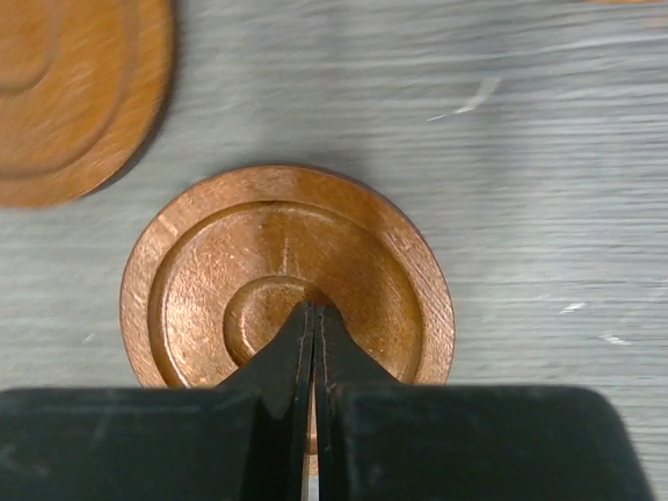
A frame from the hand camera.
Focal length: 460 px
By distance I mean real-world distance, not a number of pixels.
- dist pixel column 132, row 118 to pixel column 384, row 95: 7.3 centimetres
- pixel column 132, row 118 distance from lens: 13.1 centimetres
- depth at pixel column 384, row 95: 13.3 centimetres
